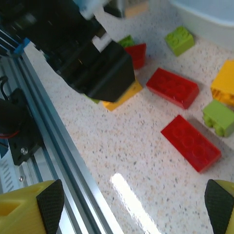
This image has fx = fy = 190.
Q: Order the spot at (169, 84) and the red brick at (190, 143) by distance to the camera: which is closest?
A: The red brick at (190, 143)
Q: Assess if the spot at (134, 216) is at a larger distance from the camera than the spot at (40, 11).
A: Yes
Q: Which has more distance from the camera: the spot at (164, 17) or the spot at (170, 182)?
A: The spot at (164, 17)
Q: Compute the depth of the spot at (101, 198) in camera coordinates. Measure in centimetres.
A: ~25.9 centimetres
Q: Can you tell how far the spot at (177, 157) is from the camera, in centimetres?
A: ~22.6 centimetres
